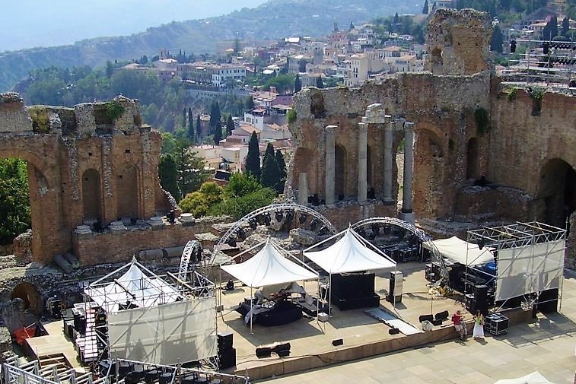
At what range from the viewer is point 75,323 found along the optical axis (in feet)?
94.8

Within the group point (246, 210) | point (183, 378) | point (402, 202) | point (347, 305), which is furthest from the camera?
point (246, 210)

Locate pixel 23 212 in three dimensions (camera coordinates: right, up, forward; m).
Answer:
(-14.06, -1.09, 44.26)

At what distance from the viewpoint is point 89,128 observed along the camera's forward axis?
34941mm

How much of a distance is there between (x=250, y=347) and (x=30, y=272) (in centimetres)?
1003

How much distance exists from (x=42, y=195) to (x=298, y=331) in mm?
12072

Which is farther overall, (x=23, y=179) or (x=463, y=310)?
(x=23, y=179)

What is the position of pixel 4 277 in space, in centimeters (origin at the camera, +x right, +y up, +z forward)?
(-1106, -336, 3246)

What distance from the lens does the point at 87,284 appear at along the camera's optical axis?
32737 millimetres

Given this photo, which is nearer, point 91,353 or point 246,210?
point 91,353

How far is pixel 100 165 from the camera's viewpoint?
35.2 meters

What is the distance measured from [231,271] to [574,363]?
12.5 meters

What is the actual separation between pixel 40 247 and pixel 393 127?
18120 millimetres

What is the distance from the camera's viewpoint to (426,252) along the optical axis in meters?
39.1

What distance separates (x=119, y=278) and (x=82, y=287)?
135 inches

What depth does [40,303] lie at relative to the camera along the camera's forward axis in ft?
107

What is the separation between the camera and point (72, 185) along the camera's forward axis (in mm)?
34519

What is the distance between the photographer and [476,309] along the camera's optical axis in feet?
107

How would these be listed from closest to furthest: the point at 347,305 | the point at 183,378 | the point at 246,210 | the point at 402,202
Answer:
the point at 183,378, the point at 347,305, the point at 402,202, the point at 246,210

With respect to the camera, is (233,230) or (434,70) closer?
(233,230)

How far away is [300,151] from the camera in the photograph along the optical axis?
41.5m

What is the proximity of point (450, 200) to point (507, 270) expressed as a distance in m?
12.4

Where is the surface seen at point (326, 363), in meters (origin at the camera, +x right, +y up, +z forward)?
(1.32, -5.86, 28.60)
